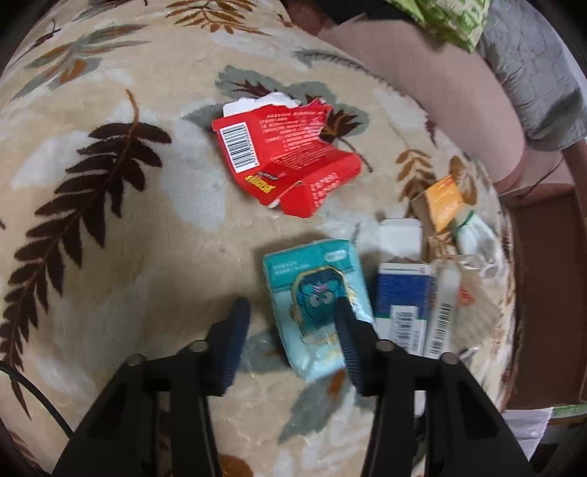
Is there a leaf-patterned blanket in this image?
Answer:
yes
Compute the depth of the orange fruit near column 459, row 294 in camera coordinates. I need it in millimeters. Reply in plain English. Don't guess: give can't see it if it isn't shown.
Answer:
can't see it
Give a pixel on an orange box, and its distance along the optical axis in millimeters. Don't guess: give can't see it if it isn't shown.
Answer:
column 444, row 202, 211mm
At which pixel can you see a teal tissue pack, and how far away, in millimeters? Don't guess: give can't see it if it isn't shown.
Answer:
column 312, row 270, 124mm
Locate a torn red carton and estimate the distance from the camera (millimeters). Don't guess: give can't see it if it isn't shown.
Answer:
column 282, row 161, 139mm
